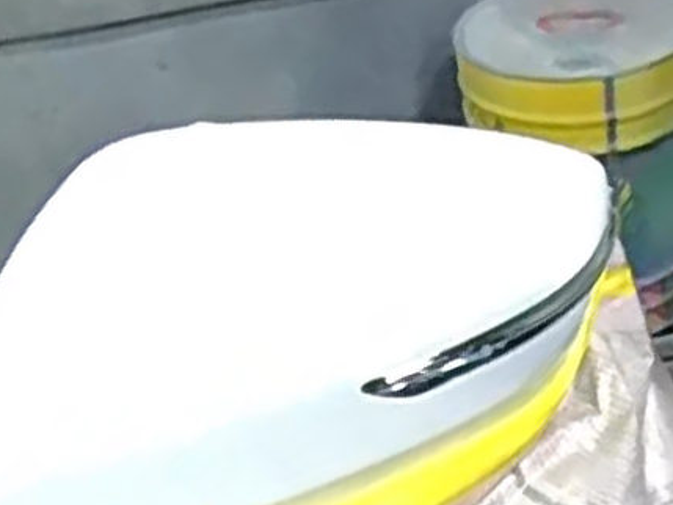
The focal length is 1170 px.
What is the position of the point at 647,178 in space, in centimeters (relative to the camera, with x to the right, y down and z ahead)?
(32.2, -7.7, 118.0)

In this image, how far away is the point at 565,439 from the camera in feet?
1.683

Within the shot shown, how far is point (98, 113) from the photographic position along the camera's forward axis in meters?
1.335

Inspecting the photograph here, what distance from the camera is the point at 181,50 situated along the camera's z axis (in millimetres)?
1301

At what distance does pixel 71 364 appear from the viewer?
0.451 m

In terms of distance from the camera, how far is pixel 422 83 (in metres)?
1.333

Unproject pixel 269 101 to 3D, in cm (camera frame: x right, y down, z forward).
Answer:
(-7.3, -17.1, 133.9)

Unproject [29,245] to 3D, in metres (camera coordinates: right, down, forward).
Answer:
(-0.112, -0.003, 0.459)

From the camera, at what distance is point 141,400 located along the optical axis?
456mm

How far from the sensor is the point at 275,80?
52.19 inches

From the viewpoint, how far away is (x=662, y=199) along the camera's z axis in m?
1.202

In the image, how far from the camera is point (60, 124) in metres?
1.339
